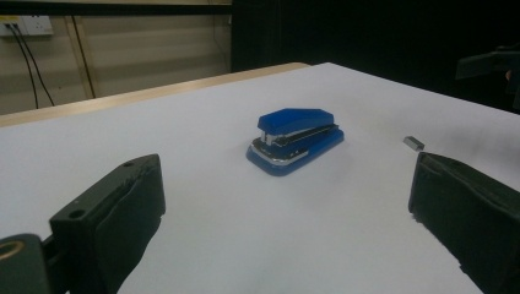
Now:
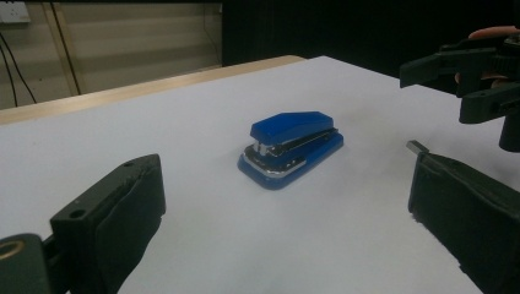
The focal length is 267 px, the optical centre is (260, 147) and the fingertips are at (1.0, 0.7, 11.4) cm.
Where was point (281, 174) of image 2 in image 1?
[285, 162]
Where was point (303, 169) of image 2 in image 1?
[306, 159]
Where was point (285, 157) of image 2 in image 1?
[289, 148]
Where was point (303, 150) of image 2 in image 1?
[306, 142]
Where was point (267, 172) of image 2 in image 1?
[273, 160]
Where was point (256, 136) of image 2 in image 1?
[263, 127]
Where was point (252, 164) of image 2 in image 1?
[259, 154]
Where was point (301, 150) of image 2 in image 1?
[304, 142]
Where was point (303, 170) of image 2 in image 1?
[306, 160]
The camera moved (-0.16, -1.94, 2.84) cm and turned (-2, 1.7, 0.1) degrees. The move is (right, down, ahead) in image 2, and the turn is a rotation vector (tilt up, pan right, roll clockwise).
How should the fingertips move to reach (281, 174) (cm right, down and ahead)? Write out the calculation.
In image 1: (285, 162)
Lens distortion: small
Corrected for the turn = (285, 162) rotated by (2, -1.7, -0.1) degrees = (277, 153)
Disparity in y = 153 − 174 = -21 px
Pixels from centre = 153 − 147 = 6 px
Depth = (focal length × move down − pixels from centre × move ahead) ÷ disparity = (267 × (-1.94) − 6 × 2.84) ÷ (-21) = (-517.98 − 17.04) ÷ (-21) = -535.02 ÷ (-21) = 25.5 cm
Right of the camera = (x − centre x) × depth ÷ focal length = (281 − 260) × 25.5 ÷ 267 = 2.0 cm
Down from the camera = (y − centre y) × depth ÷ focal length = (174 − 147) × 25.5 ÷ 267 = 2.6 cm
From the fingertips = (right, down, depth) − fingertips = (2.0, 2.6, 25.5) − (1.0, 0.7, 11.4) = (1.0, 1.9, 14.1) cm
If I closed now, would that point be between the fingertips? no
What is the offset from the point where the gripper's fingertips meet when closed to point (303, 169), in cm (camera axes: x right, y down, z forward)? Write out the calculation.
In image 1: (306, 159)
Lens distortion: small
Corrected for the turn = (306, 159) rotated by (2, -1.7, -0.1) degrees = (298, 150)
Disparity in y = 150 − 169 = -19 px
Pixels from centre = 150 − 147 = 3 px
Depth = (focal length × move down − pixels from centre × move ahead) ÷ disparity = (267 × (-1.94) − 3 × 2.84) ÷ (-19) = (-517.98 − 8.52) ÷ (-19) = -526.5 ÷ (-19) = 27.7 cm
Right of the camera = (x − centre x) × depth ÷ focal length = (303 − 260) × 27.7 ÷ 267 = 4.5 cm
Down from the camera = (y − centre y) × depth ÷ focal length = (169 − 147) × 27.7 ÷ 267 = 2.3 cm
From the fingertips = (right, down, depth) − fingertips = (4.5, 2.3, 27.7) − (1.0, 0.7, 11.4) = (3.5, 1.6, 16.3) cm
If I closed now, would that point be between the fingertips? no
